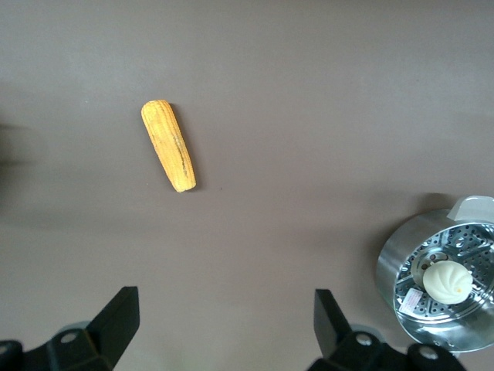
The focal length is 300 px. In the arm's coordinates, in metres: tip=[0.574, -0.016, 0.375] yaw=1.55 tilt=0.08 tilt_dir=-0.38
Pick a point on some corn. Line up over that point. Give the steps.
Corn: at (168, 145)
Going straight down, the gripper lands at: (246, 179)
Error right in the image ≈ -0.122 m
Error up in the image ≈ 0.064 m
Image right, in the arm's axes = (cos(yaw), sin(yaw)) = (cos(1.55), sin(1.55)) = (0.021, 1.000)
Image up, in the arm's axes = (-sin(yaw), cos(yaw)) = (-1.000, 0.021)
Move = error right × image right + error up × image up = -0.122 × (0.021, 1.000) + 0.064 × (-1.000, 0.021) = (-0.067, -0.121) m
Target = tip + move = (0.574, -0.016) + (-0.067, -0.121) = (0.507, -0.137) m
Distance to move = √((-0.067)² + (-0.121)²) = 0.138 m
Lined up to begin with (within 0.02 m)? 0.138 ≥ 0.02, so no
